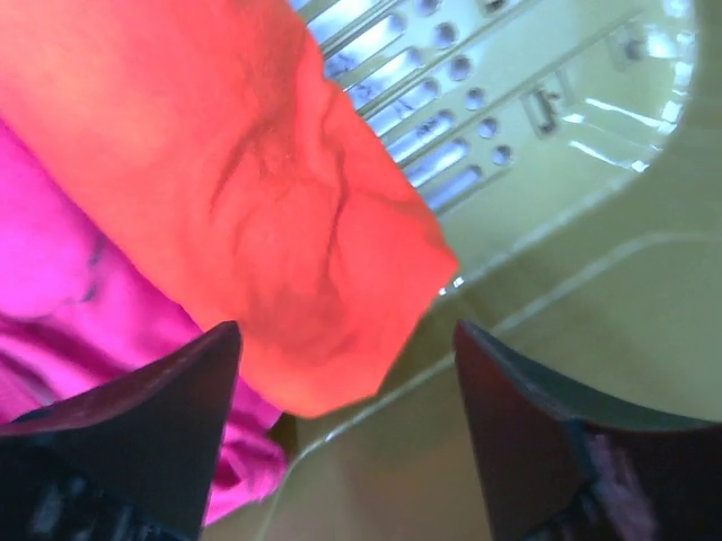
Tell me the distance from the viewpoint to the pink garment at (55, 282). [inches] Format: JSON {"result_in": 6.2}
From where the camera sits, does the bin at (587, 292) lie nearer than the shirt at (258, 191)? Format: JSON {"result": false}
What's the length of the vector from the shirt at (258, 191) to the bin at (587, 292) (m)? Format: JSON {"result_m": 0.181}
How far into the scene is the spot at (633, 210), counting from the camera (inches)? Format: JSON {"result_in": 9.8}
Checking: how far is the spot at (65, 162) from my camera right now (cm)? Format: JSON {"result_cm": 13.8}
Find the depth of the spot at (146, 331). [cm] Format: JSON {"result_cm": 17.9}
